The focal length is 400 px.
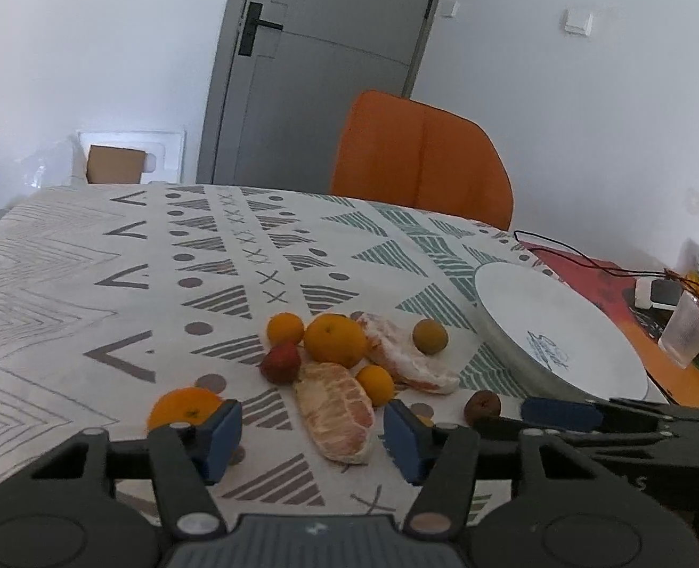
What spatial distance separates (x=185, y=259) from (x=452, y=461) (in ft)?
0.958

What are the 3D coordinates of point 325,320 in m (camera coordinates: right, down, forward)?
(-0.015, 0.023, 0.248)

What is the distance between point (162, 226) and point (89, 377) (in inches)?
8.00

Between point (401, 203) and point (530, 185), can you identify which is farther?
point (530, 185)

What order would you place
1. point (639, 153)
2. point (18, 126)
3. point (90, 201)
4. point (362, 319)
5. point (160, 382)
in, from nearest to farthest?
1. point (160, 382)
2. point (362, 319)
3. point (90, 201)
4. point (639, 153)
5. point (18, 126)

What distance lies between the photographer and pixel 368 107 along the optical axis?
0.749 m

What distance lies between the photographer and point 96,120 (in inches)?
50.05

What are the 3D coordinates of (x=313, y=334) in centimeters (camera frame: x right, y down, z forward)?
(-2.2, 3.1, 24.2)

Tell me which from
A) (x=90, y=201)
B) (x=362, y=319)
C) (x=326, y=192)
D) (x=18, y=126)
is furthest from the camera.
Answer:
(x=326, y=192)

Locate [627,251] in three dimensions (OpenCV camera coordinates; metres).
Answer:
(0.726, -0.098, 0.847)

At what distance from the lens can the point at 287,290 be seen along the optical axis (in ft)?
1.021

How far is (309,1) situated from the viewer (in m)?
1.331

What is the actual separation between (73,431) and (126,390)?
1.62 inches

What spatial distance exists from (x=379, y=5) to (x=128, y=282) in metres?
1.726

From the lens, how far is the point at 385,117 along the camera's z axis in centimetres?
77.7

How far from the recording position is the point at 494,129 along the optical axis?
128.2 cm

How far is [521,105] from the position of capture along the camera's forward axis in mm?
1154

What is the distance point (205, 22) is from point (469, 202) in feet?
4.034

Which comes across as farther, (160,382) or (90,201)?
(90,201)

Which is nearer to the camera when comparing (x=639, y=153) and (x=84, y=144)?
(x=639, y=153)

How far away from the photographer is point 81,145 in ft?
4.183

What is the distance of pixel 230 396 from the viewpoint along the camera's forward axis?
21.3 cm

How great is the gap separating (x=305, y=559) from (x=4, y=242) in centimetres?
38.8
